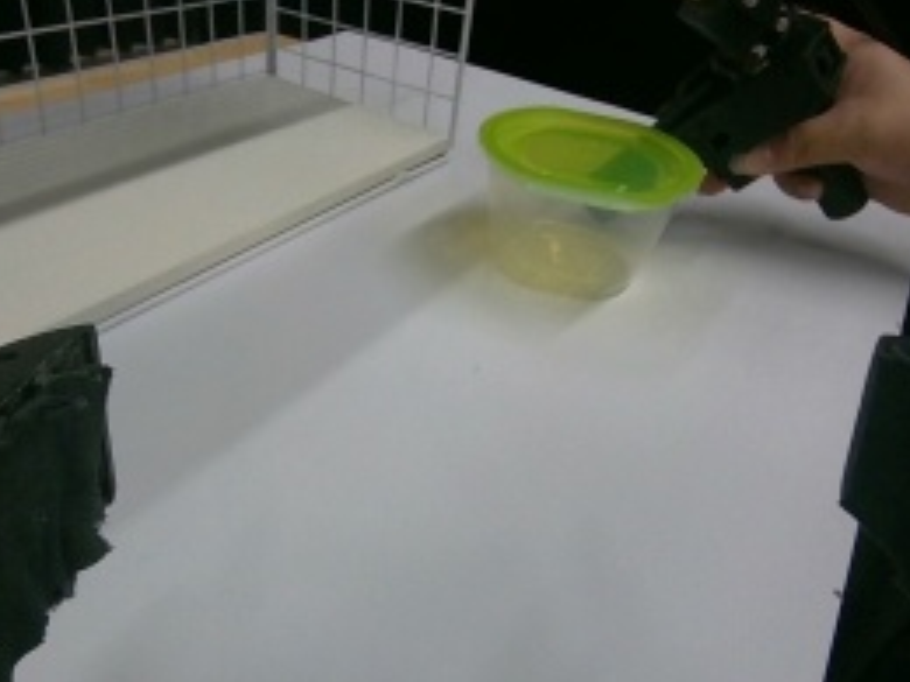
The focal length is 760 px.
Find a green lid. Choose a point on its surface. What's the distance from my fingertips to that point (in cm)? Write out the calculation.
Where the fingertips would meet: pixel (470, 383), depth ≈ 11.4 cm
Green lid: pixel (593, 159), depth ≈ 39.3 cm
Forward = object depth - fingertip depth = 39.3 - 11.4 = 27.9 cm
Right of the fingertips ≈ 8.7 cm
Down from the fingertips ≈ -9.7 cm
Total distance = sqrt(forward^2 + right^2 + down^2) = sqrt(27.9^2 + 8.7^2 + (-9.7)^2) = 30.8 cm
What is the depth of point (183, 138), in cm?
43.3
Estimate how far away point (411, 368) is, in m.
0.305
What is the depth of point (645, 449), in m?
0.281
